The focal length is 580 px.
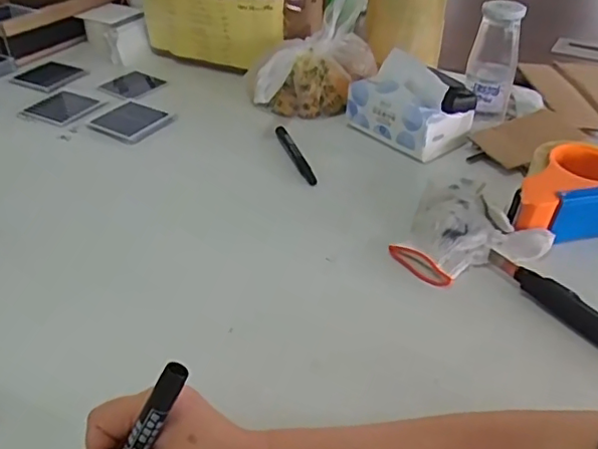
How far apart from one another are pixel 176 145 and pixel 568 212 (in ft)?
1.532

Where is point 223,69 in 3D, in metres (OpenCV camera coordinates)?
(-0.121, -0.248, 0.928)

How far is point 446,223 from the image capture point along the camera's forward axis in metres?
0.584

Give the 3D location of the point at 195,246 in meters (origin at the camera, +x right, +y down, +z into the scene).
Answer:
(-0.125, 0.027, 0.700)

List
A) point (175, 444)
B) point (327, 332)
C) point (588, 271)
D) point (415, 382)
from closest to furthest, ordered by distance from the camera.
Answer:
point (175, 444), point (415, 382), point (327, 332), point (588, 271)

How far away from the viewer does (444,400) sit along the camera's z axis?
52.1 cm

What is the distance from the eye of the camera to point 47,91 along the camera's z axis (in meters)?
0.843

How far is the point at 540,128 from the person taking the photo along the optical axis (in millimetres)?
751

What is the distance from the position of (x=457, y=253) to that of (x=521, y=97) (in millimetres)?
361

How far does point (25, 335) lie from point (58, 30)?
0.542m

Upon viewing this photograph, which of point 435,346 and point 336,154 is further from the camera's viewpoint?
point 336,154

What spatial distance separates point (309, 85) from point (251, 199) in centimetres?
19.1

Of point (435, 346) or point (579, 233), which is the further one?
point (579, 233)

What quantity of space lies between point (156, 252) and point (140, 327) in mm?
100

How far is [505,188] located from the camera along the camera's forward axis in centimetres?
68.7

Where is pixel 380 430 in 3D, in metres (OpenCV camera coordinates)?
(0.051, 0.128, 0.360)

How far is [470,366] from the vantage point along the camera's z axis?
1.701 feet

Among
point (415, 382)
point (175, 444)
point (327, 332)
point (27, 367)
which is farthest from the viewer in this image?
point (27, 367)

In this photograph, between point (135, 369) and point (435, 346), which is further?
point (135, 369)

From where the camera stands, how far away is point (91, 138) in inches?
29.74

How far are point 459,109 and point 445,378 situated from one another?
334 millimetres

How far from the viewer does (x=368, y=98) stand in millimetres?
739

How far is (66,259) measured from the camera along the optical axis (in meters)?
0.701
